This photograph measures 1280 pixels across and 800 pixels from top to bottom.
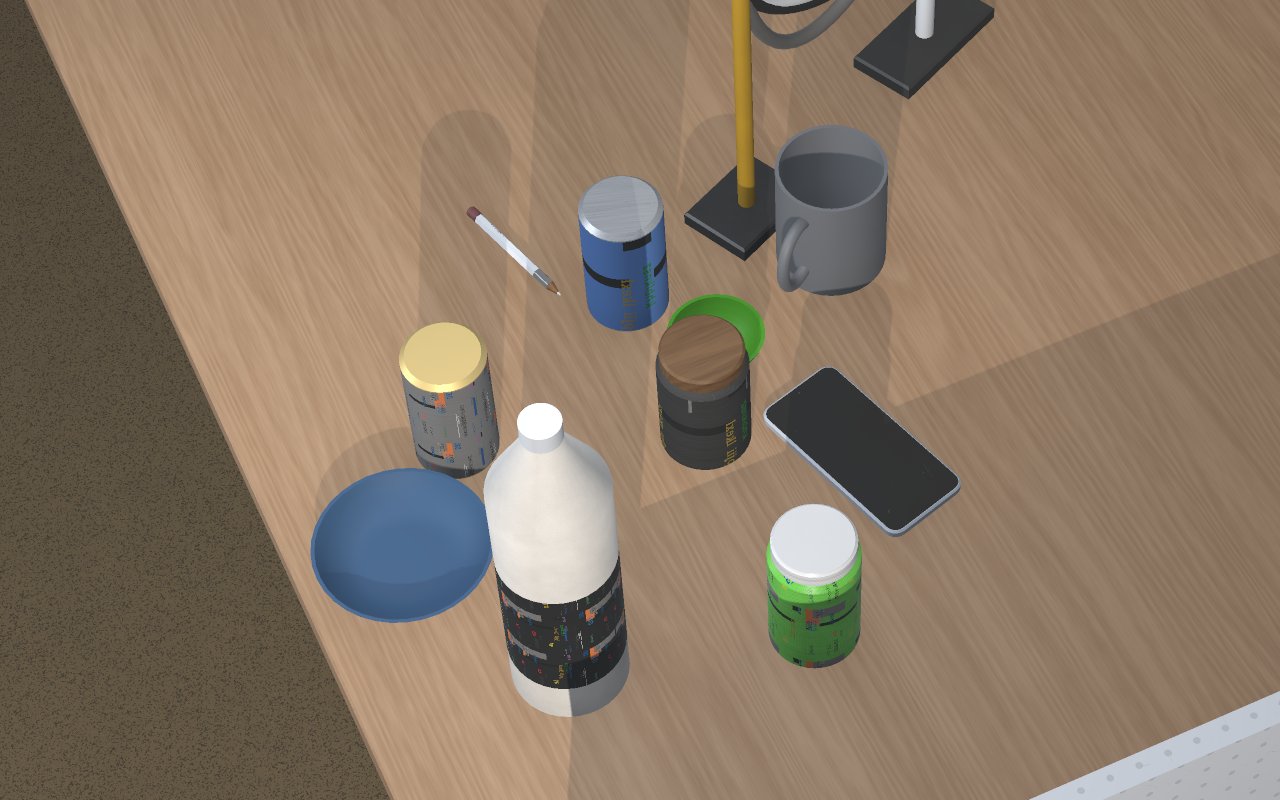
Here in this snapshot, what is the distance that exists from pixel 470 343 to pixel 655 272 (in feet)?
0.599

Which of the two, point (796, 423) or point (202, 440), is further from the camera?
point (202, 440)

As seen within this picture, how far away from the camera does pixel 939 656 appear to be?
2.300 metres

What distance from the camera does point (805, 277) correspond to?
8.136ft

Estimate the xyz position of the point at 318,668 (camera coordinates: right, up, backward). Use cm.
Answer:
(-33.7, -28.1, -327.7)

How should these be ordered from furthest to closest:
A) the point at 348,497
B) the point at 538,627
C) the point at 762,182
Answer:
the point at 762,182
the point at 348,497
the point at 538,627

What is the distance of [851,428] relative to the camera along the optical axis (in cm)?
241.4

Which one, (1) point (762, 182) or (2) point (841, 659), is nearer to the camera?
(2) point (841, 659)

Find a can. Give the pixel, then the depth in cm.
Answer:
[450, 399], 232.4 cm

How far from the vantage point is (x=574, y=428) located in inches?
95.91

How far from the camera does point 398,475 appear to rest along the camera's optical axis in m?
2.390

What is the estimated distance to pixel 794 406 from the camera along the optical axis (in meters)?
2.428

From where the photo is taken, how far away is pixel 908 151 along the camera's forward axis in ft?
8.479

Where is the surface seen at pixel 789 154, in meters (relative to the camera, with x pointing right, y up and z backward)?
(0.118, 0.194, -2.467)

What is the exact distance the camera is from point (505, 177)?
2588mm

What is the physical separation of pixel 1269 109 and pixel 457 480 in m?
0.756

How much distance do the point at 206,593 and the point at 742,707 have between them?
1184mm

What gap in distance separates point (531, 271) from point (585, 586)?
438 mm
